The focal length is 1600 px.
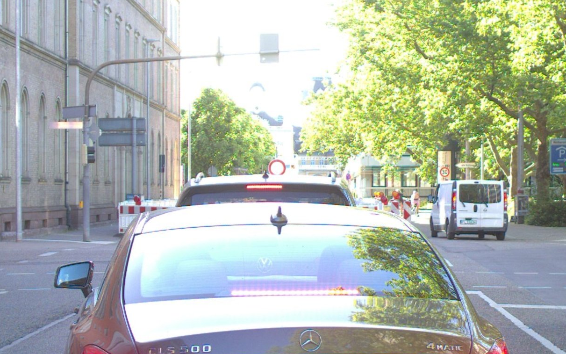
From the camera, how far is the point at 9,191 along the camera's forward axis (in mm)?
44700

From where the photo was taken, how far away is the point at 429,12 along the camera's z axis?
7034cm

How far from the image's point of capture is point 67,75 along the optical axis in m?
54.4

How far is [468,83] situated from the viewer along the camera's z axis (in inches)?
3085

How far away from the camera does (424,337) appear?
19.1ft

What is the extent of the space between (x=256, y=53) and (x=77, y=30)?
10.7 metres

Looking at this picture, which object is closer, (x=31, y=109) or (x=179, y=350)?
(x=179, y=350)

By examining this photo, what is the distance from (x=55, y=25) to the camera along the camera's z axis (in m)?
53.1

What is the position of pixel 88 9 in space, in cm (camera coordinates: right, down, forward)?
(-689, -587, 5707)

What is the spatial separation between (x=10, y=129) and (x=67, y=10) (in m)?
10.6

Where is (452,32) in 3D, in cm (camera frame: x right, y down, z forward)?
(706, -603, 6686)

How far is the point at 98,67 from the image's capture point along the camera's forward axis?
193ft

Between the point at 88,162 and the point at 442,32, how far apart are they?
856 inches

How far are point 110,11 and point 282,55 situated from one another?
16.7 meters

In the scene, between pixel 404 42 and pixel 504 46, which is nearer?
pixel 504 46

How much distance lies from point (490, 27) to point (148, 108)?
17183 mm

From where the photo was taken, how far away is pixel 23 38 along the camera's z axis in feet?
153

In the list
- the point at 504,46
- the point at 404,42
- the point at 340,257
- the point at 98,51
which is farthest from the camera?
the point at 404,42

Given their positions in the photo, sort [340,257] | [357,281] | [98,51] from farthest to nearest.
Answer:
[98,51] > [340,257] > [357,281]

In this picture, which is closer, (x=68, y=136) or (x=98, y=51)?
(x=68, y=136)

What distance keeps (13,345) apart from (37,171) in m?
34.5

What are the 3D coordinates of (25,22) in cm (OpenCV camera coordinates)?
(-752, -448, 4733)

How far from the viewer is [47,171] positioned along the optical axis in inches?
1992
